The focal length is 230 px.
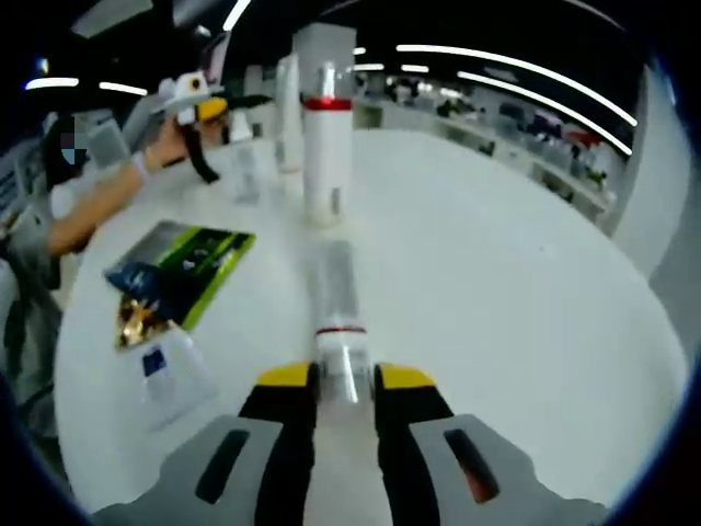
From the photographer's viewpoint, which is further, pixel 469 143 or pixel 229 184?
pixel 469 143

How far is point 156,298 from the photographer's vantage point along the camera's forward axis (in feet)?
0.490

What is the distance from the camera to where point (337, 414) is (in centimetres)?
11.1

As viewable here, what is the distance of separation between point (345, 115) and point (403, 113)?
2.808 metres

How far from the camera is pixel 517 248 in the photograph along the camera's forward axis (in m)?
0.254

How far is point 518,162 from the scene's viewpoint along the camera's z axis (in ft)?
4.974

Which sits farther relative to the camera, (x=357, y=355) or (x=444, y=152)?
(x=444, y=152)

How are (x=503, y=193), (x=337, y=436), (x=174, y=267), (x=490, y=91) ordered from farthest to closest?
(x=490, y=91), (x=503, y=193), (x=174, y=267), (x=337, y=436)

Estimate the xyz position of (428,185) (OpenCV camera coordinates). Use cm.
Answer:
(14.1, -13.3, 37.1)

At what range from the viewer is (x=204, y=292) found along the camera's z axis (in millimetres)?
164

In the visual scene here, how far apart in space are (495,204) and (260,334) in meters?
0.421

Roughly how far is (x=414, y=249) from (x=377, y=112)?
314.3 cm

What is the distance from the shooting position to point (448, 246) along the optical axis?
0.787 ft

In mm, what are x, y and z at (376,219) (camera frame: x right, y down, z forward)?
(33, -50, 267)

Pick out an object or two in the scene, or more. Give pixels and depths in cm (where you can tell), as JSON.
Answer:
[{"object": "tall white tube", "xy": [288, 115], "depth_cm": 23.0}, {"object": "white table", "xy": [515, 274], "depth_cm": 21.2}, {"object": "red collar", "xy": [328, 105], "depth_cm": 16.5}, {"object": "clear bottle", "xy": [334, 318]}]

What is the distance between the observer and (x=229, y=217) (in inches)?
9.93

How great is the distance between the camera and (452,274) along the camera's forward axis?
8.08 inches

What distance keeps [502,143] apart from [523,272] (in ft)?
7.096
